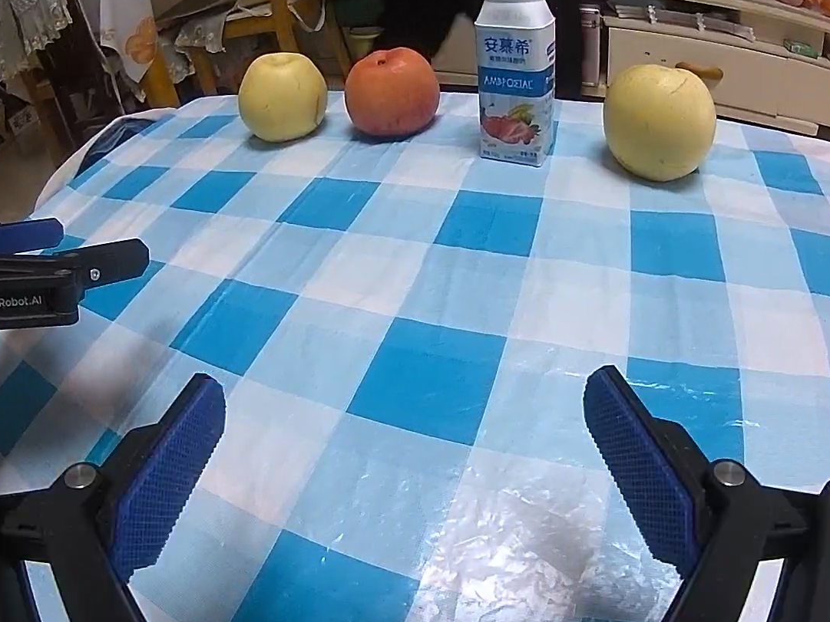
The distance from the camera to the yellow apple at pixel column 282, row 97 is 0.365 m.
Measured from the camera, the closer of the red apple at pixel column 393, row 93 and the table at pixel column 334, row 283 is the table.
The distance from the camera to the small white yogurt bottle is 0.279 m.
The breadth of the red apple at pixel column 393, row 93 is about 0.076 m.
